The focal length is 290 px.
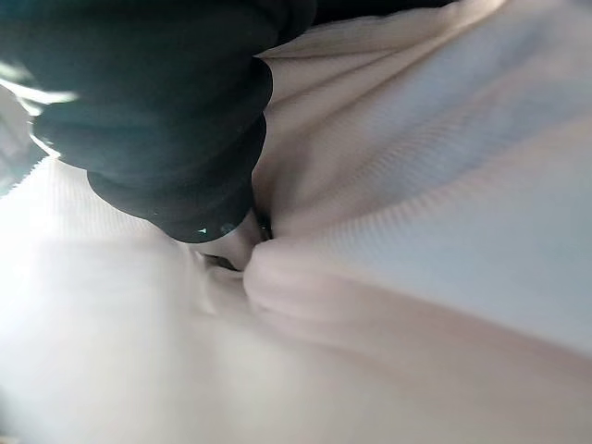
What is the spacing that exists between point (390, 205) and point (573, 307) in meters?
0.043

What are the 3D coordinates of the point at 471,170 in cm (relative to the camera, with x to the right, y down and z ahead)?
(4.1, -1.4, 6.5)

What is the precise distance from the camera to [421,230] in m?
0.062

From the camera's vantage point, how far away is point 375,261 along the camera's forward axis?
6.6 centimetres

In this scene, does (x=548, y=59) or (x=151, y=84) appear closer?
(x=151, y=84)

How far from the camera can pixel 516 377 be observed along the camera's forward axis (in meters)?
0.065

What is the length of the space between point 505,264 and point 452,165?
2.4 cm

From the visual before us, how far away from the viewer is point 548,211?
6.2 centimetres

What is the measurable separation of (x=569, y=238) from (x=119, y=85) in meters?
0.088

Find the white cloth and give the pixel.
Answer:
(416,185)

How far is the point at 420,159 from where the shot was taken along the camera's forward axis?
0.066 meters

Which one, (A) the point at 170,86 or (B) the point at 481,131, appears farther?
(B) the point at 481,131

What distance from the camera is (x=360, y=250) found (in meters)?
0.066

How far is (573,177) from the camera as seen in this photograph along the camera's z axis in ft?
0.203

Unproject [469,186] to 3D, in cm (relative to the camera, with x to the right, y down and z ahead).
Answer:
(3.9, -1.0, 6.2)

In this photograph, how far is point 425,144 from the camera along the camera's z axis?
2.63 inches

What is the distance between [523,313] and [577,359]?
15 millimetres
